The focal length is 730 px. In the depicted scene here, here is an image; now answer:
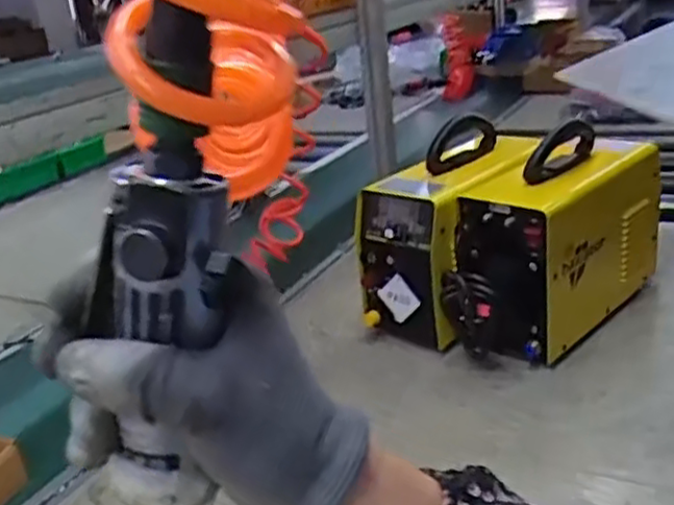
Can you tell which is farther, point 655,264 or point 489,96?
point 489,96

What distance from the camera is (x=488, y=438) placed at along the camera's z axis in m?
0.794

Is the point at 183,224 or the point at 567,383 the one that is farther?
the point at 567,383

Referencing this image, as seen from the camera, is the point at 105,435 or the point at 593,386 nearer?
the point at 105,435

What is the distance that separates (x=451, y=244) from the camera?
90.9 centimetres

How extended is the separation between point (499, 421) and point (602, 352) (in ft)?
0.638

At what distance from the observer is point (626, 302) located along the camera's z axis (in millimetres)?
1014

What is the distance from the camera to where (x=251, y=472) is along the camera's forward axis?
250 millimetres

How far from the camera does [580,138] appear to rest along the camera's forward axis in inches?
37.59

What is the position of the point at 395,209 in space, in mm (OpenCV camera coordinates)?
(75, -55, 936)

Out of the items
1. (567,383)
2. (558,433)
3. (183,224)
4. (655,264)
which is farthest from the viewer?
(655,264)

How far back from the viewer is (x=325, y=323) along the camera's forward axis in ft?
3.935

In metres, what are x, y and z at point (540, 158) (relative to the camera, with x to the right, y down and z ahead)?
(0.258, -0.120, 0.929)

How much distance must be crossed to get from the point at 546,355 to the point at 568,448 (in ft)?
0.573

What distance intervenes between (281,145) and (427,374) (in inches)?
27.11

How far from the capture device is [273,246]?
1194 mm

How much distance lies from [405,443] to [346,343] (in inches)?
10.08

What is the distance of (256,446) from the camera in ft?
0.807

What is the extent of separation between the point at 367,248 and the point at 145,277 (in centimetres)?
76.0

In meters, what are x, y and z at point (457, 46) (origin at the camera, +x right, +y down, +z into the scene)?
(0.466, -0.793, 2.829)

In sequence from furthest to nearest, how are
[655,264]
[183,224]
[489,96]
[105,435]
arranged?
1. [489,96]
2. [655,264]
3. [105,435]
4. [183,224]

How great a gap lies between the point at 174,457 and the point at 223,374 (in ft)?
0.153

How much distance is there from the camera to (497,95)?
262.9 cm
